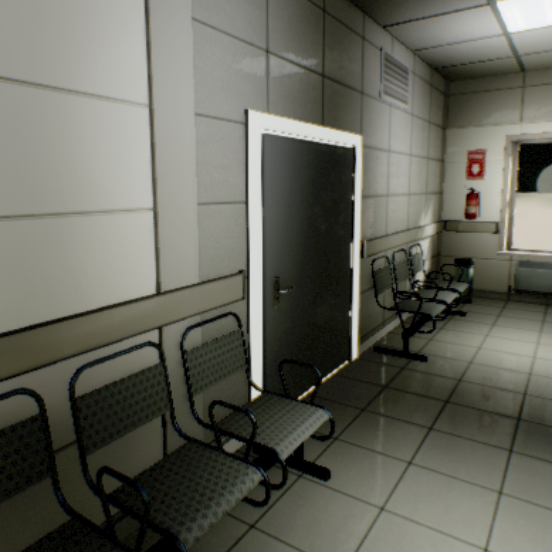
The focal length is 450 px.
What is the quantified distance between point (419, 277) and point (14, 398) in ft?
18.8

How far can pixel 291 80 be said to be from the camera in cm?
321

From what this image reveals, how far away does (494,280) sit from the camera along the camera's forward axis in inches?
282

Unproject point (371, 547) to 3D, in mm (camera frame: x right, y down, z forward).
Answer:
(447, 1293, 2267)

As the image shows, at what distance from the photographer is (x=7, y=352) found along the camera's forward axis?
64.7 inches

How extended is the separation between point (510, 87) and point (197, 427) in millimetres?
6555

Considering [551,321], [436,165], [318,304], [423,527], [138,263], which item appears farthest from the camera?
[436,165]

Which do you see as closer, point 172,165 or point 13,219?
point 13,219

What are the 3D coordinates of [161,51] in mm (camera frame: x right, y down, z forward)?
(-561, -1090, 2124)

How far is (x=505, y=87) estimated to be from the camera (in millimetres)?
6627

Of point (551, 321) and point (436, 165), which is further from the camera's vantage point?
point (436, 165)

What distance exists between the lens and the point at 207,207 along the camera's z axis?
2.59 metres

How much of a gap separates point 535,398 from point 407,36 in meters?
3.71

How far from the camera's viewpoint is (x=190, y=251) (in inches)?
96.5

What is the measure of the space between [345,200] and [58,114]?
9.29ft

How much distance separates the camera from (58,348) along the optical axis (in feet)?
5.98

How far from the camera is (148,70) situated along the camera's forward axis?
2100 millimetres

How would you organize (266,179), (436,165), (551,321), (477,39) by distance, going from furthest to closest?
(436,165)
(551,321)
(477,39)
(266,179)

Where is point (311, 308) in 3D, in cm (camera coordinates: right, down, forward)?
(28, 26, 379)

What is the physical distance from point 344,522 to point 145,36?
2.61 meters

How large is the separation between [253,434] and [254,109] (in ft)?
6.39

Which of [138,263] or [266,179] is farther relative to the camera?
[266,179]

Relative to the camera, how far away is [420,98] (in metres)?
5.87
